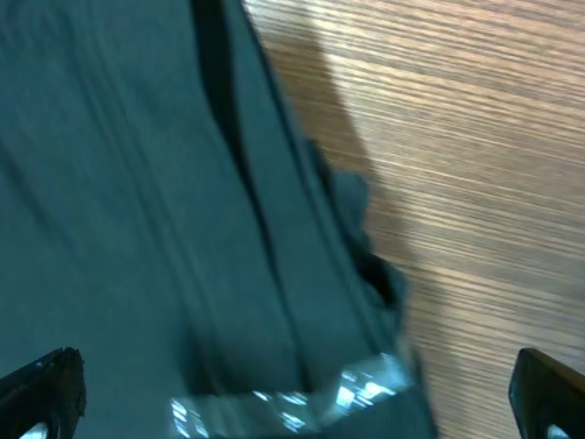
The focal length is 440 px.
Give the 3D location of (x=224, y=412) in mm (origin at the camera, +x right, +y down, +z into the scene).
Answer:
(-20, 56, 129)

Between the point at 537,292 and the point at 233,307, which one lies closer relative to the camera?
the point at 233,307

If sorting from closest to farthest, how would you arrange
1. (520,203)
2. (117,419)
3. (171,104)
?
(171,104) → (117,419) → (520,203)

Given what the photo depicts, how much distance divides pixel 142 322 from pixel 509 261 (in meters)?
0.130

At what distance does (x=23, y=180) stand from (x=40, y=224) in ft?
0.043

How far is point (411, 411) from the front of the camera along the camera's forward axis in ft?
0.408

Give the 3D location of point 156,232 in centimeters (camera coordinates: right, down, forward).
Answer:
(-3.7, 0.4, 12.2)

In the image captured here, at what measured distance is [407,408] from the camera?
0.124 metres

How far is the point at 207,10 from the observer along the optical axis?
4.23 inches

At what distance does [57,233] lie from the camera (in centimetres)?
12.9

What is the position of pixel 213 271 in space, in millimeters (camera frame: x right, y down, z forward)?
(-21, 14, 120)

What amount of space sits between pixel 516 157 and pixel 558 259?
41 millimetres

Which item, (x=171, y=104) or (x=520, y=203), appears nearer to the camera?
(x=171, y=104)

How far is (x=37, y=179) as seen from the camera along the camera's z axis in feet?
0.414

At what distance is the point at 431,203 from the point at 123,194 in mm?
107

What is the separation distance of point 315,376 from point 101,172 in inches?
3.18

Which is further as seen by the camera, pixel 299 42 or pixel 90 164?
pixel 299 42

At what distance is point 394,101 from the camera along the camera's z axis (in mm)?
163

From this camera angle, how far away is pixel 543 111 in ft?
0.517

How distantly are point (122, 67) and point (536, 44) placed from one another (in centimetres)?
14.1

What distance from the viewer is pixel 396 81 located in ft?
0.534

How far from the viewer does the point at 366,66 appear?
16.4 centimetres

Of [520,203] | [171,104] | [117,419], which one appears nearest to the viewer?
[171,104]
